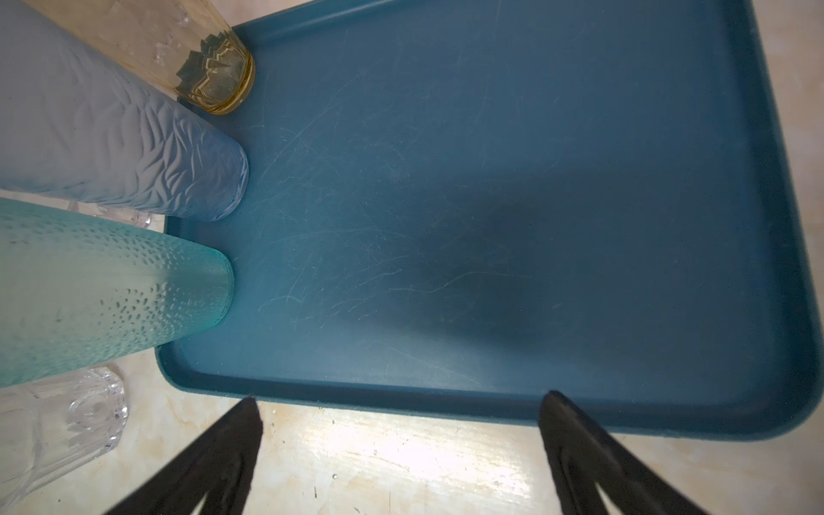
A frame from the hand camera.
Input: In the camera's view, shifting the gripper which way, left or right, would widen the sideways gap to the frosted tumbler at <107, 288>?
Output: Right.
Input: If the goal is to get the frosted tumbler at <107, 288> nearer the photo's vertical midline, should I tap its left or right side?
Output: Left.
